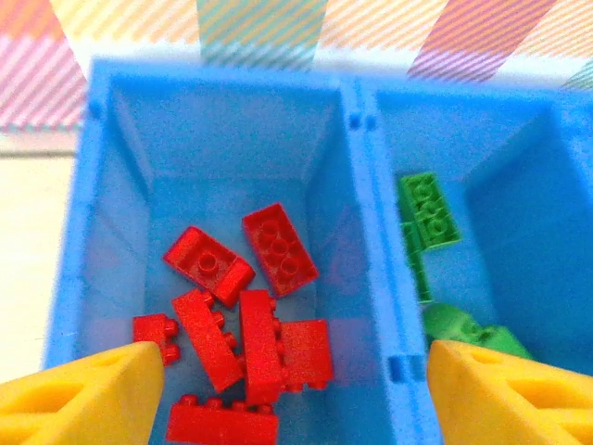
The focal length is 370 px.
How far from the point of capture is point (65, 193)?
283 millimetres

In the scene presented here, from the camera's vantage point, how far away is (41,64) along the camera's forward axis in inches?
10.13

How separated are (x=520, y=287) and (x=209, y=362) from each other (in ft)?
0.764

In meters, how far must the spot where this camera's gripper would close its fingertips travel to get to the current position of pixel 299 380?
0.147

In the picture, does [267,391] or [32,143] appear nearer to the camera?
[267,391]

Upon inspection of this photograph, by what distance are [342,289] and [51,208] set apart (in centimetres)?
22.8

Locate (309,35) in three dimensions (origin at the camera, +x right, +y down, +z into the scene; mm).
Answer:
(14, -140, 269)

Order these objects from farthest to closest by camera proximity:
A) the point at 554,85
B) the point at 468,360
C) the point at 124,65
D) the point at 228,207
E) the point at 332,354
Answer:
the point at 554,85, the point at 228,207, the point at 332,354, the point at 124,65, the point at 468,360

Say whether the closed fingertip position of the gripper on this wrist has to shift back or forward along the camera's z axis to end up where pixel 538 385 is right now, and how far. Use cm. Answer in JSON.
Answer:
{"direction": "back", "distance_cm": 2.3}

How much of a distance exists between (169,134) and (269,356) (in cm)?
15.7

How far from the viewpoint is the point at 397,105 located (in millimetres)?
237

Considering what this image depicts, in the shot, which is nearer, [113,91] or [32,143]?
[113,91]

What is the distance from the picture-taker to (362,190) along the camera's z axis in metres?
0.196

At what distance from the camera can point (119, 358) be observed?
0.261ft

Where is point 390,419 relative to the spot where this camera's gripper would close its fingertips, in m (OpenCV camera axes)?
(0.042, 0.050, 0.064)

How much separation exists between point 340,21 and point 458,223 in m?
0.196

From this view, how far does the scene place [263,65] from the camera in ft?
0.943

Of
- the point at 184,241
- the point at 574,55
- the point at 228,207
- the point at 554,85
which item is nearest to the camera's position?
the point at 184,241

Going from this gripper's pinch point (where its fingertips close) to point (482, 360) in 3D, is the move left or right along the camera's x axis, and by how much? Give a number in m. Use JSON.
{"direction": "right", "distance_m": 0.041}

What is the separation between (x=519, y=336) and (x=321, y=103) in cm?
22.9

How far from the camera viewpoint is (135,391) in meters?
0.079

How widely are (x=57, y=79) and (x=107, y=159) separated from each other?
0.134 meters

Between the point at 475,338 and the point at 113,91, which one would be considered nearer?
the point at 113,91

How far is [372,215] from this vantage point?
19.1 cm

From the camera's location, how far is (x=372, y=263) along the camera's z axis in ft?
0.593

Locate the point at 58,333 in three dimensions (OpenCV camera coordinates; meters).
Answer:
(-0.095, 0.045, 0.147)

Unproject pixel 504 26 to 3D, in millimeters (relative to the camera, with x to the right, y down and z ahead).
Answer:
(169, -156, 285)
